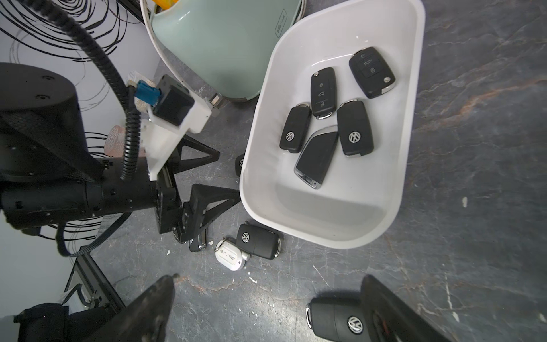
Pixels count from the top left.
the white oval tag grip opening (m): 0.033
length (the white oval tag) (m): 0.050
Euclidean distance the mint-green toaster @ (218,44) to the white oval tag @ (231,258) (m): 0.273
